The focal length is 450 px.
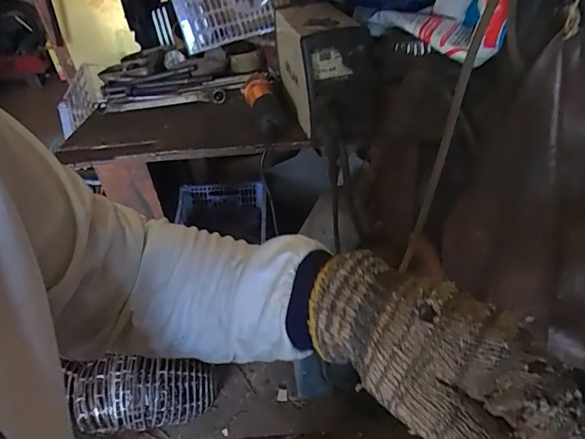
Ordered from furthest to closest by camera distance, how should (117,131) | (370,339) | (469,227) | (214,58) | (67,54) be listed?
(67,54) → (214,58) → (117,131) → (469,227) → (370,339)

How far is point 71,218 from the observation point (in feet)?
0.88

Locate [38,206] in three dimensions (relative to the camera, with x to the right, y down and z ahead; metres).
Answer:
(-0.148, -0.008, 0.259)

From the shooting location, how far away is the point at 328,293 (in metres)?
0.28

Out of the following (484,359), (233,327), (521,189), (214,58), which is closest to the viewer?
(484,359)

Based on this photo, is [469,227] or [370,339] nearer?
[370,339]

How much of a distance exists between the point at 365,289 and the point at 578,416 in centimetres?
12.2

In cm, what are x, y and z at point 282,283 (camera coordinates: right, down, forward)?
(-0.7, 4.2, 29.8)

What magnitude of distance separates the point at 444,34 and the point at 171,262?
965 mm

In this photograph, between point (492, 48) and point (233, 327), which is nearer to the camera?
point (233, 327)

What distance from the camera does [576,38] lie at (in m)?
0.68

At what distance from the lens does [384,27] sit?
114.0 cm

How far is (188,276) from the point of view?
32.0 cm

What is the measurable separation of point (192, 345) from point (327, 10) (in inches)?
37.75

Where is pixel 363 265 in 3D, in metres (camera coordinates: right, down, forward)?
(0.046, 0.030, 0.293)

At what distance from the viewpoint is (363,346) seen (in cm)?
26.8

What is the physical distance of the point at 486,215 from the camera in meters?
0.86

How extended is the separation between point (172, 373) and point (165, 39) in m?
1.21

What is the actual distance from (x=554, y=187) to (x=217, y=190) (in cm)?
122.6

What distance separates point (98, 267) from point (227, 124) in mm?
862

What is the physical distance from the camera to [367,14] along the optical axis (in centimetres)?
108.4

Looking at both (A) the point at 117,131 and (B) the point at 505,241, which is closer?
(B) the point at 505,241

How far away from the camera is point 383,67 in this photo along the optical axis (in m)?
0.95
